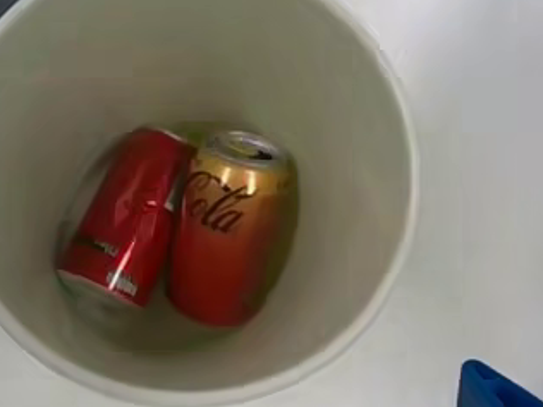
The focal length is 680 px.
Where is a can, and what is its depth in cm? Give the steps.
Pixel: (231, 222)
Edges: (209, 324), (256, 136)
Span in the image = √((256 - 209)² + (324 - 136)²) = 194 px
Physical span ≈ 12.4 cm
Distance from the camera = focal length · physical span / span in the image = 680 · 12.4 / 194 = 43.5 cm
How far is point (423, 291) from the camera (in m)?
0.533
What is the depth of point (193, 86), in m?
0.435
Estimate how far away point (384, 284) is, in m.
0.287
